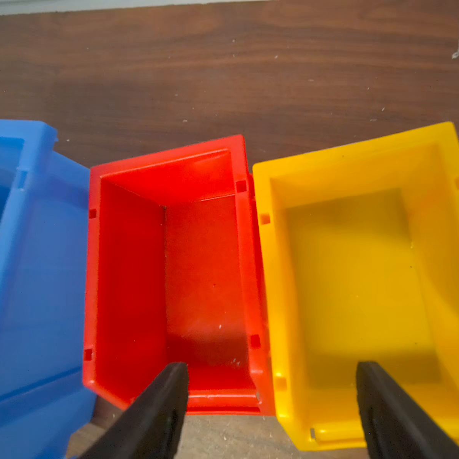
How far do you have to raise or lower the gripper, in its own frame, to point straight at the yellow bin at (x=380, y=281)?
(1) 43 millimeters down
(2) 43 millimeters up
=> 1
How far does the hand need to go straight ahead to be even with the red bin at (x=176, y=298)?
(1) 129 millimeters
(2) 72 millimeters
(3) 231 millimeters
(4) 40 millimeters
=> 1
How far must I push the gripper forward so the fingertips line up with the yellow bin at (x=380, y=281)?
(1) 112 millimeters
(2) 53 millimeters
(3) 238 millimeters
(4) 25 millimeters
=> 1
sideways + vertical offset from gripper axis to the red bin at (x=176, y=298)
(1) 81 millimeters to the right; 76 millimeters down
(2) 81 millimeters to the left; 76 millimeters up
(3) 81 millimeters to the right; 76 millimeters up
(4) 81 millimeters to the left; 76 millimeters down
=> 4
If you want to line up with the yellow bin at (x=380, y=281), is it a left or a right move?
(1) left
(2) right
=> 2
